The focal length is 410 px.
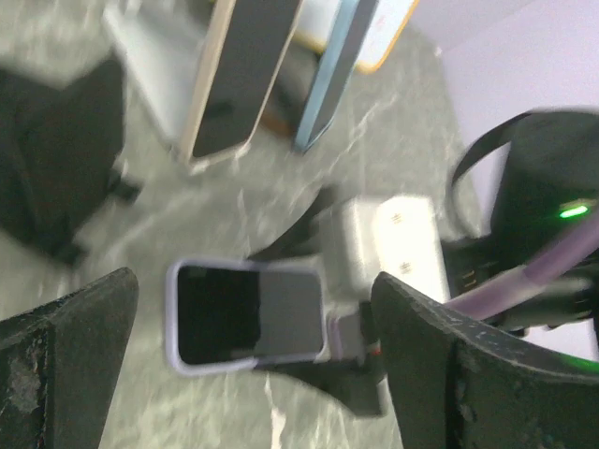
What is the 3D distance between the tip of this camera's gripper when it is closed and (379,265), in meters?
0.048

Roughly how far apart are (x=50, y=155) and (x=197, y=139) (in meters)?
0.119

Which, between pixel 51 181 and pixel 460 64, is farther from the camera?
pixel 460 64

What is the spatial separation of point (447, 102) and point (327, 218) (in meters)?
0.765

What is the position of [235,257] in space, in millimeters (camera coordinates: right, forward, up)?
(-51, 318, -26)

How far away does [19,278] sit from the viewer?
20.3cm

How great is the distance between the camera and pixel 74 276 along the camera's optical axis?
22.4 cm

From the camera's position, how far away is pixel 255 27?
0.244m

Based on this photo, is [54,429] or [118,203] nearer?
[54,429]

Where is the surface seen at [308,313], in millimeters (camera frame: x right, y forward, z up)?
(7, 351, -77)

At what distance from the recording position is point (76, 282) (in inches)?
8.82

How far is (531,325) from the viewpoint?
23.6 centimetres

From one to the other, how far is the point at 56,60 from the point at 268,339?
0.244m

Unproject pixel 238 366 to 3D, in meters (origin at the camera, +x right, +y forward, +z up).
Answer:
(-0.044, 0.286, -0.102)

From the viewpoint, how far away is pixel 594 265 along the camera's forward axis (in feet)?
0.695

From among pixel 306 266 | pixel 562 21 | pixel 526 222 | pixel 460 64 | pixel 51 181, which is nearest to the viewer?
pixel 51 181

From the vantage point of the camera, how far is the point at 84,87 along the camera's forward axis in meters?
0.160

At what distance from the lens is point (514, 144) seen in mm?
192

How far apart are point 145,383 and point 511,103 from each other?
0.838 m

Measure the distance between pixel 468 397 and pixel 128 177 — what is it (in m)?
0.248

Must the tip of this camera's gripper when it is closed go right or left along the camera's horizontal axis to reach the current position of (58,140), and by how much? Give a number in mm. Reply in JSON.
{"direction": "left", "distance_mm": 82}

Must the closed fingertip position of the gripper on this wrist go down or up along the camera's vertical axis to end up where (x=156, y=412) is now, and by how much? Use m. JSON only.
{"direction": "down", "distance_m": 0.097}

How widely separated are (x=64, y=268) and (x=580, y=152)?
0.866 ft

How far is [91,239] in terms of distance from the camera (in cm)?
23.7

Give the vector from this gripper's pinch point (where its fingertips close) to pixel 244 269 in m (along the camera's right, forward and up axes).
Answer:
(-0.026, 0.164, -0.017)

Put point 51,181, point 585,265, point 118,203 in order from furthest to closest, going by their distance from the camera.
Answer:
point 118,203 → point 585,265 → point 51,181

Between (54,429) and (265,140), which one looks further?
(265,140)
